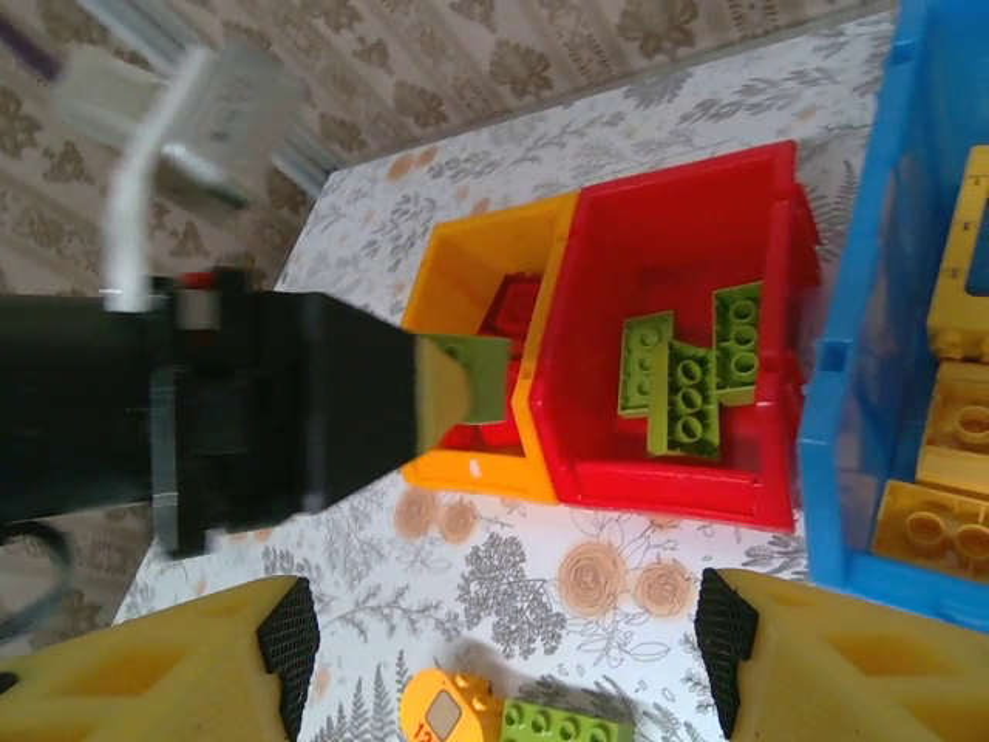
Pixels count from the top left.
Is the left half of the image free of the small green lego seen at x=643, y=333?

yes

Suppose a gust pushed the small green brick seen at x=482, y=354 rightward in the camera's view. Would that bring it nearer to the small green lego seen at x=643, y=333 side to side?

yes

